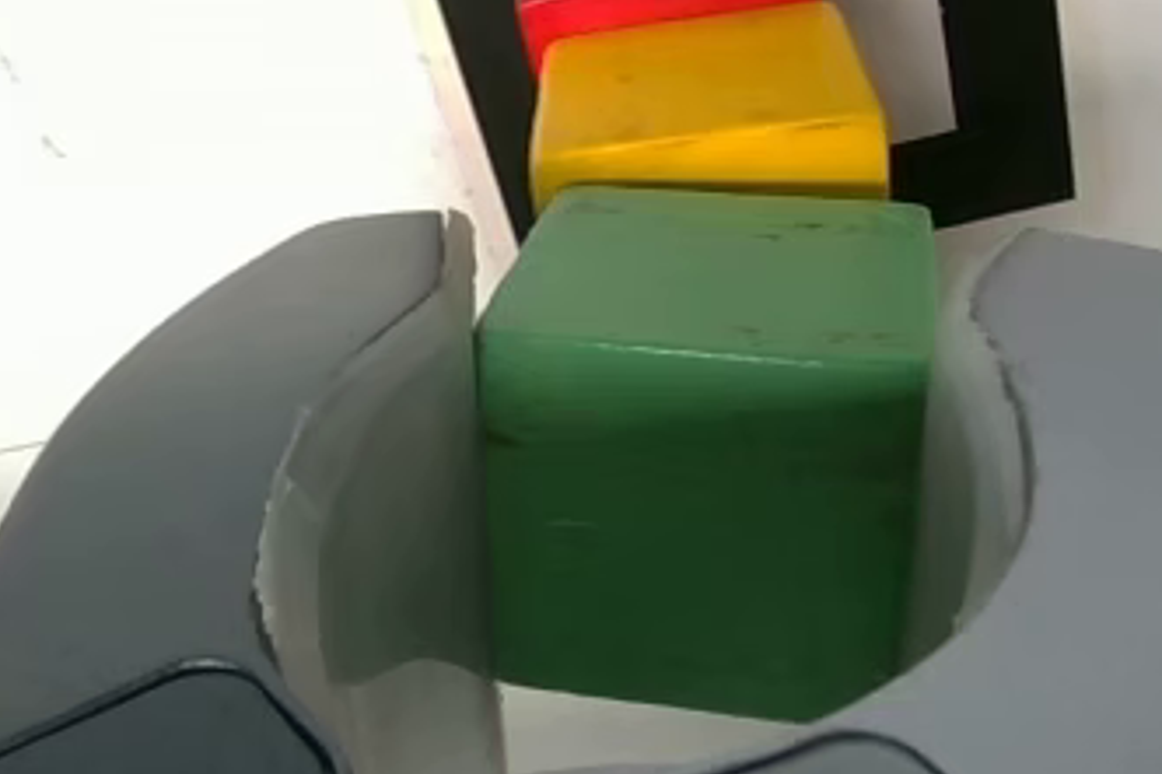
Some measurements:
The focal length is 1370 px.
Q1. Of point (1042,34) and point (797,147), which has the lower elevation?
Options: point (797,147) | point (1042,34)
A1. point (1042,34)

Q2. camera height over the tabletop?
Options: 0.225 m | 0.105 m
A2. 0.225 m

